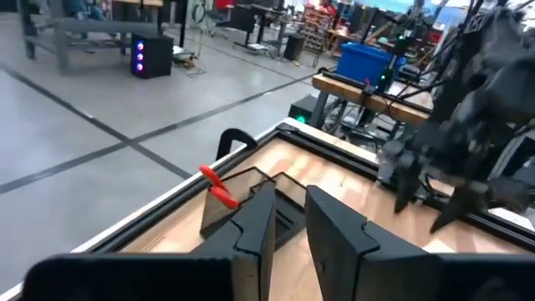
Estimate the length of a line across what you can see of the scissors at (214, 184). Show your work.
Real size ≈ 6.6 cm
Edges: (200, 166), (233, 208)
Size in the image = √((233 - 200)² + (208 - 166)²) = 53 px
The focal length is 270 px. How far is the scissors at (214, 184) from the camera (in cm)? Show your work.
Depth = focal length × real size / size in the image = 270 × 6.6 / 53 = 33.6 cm
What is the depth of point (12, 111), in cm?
204.6
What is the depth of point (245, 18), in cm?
587.9
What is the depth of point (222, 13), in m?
6.008
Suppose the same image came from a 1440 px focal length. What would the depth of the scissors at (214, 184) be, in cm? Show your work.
Depth = focal length × real size / size in the image = 1440 × 6.6 / 53 = 179.3 cm
